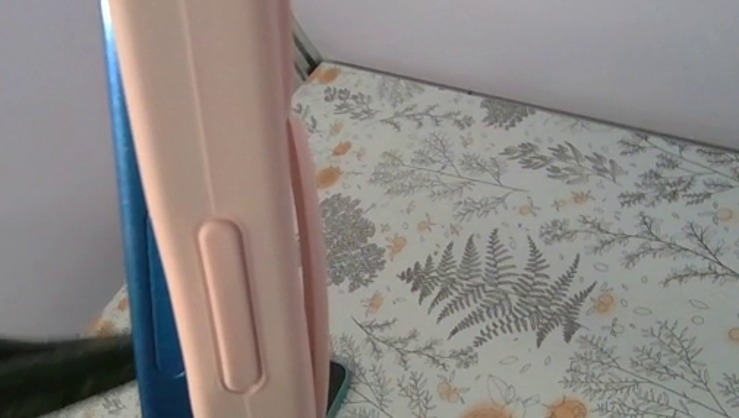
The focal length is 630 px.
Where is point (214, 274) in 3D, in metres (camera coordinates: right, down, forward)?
(-0.013, 0.006, 0.052)

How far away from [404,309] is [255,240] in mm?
470

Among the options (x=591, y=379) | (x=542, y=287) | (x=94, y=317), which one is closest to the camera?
(x=591, y=379)

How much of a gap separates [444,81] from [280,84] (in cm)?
64.4

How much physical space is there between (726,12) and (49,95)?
61.4 centimetres

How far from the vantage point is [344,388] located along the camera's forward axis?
0.489 metres

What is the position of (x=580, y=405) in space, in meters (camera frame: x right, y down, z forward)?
(0.132, 0.125, 0.404)

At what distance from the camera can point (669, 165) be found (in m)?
0.486

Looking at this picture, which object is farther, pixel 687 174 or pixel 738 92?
pixel 687 174

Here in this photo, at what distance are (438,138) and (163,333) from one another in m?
0.567

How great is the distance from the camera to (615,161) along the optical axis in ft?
1.674

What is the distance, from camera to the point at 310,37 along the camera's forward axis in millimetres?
812

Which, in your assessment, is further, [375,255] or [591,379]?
[375,255]

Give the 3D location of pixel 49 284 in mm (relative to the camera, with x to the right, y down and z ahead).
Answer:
(-389, 90, 719)

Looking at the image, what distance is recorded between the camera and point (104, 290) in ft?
2.522

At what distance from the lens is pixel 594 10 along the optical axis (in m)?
0.455

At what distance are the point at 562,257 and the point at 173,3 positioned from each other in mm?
464

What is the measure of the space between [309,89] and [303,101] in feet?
0.066

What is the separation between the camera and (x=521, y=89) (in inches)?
23.45

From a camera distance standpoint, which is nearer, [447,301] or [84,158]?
[447,301]

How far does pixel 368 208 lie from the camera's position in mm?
607

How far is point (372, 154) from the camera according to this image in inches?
25.73

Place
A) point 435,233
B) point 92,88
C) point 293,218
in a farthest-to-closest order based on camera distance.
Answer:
point 92,88 → point 435,233 → point 293,218
